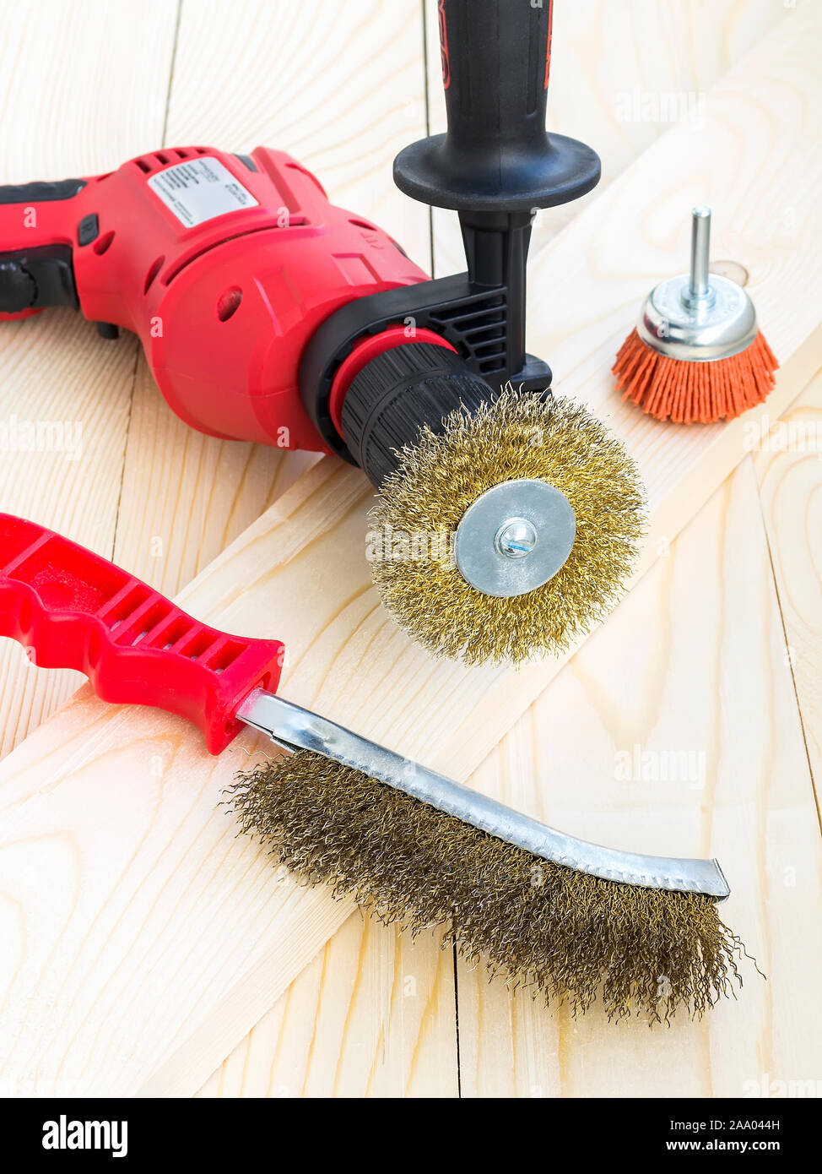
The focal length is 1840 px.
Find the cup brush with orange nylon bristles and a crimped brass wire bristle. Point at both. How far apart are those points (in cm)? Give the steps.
Cup brush with orange nylon bristles: pixel (695, 344), depth ≈ 54.3 cm
Crimped brass wire bristle: pixel (490, 891), depth ≈ 45.0 cm
Difference in the image plane ≈ 16.0 cm
Depth difference = 54.3 - 45.0 = 9.3 cm
Total distance = √(difference in the image plane² + depth difference²) = √(16.0² + 9.3²) = 18.5 cm
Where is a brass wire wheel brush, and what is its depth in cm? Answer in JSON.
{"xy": [506, 529], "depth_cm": 45.3}
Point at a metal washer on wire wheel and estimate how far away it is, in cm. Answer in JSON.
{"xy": [515, 538], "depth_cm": 45.3}
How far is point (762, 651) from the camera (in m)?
0.524
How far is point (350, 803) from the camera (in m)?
0.462
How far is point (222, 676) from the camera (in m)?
0.472
